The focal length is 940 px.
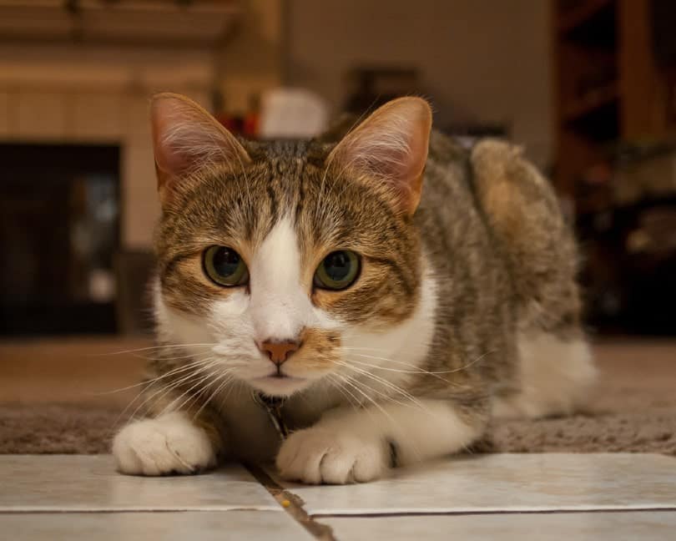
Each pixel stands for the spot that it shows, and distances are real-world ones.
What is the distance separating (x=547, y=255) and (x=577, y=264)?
0.60ft

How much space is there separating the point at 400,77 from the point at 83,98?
2.09 meters

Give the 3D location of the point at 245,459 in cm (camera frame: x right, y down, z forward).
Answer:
(-12, 25, 124)

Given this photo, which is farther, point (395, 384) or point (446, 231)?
point (446, 231)

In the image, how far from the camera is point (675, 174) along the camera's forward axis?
190 inches

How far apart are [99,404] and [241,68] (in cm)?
493

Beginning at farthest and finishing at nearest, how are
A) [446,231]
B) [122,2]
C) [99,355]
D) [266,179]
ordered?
[122,2] → [99,355] → [446,231] → [266,179]

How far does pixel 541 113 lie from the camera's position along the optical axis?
6.89 m

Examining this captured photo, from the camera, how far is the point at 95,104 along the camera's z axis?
20.4 ft

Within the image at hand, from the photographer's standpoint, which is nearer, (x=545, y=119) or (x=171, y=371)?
(x=171, y=371)

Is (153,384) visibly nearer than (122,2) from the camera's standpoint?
Yes

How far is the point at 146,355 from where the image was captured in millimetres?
1377

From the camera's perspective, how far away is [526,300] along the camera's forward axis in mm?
1760

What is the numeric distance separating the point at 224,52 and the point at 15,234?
6.10ft

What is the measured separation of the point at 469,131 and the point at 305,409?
4.94 metres

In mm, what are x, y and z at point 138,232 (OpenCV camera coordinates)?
(-1291, -246, 6113)

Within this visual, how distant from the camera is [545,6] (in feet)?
22.7

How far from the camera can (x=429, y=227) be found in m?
1.45

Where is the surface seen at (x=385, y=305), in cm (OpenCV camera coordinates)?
(6, 4, 114)

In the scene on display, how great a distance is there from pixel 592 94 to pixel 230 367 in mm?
5826

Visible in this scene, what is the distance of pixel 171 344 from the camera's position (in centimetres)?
121

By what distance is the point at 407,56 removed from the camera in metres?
6.73

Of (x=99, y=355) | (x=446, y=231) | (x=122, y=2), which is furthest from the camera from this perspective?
(x=122, y=2)
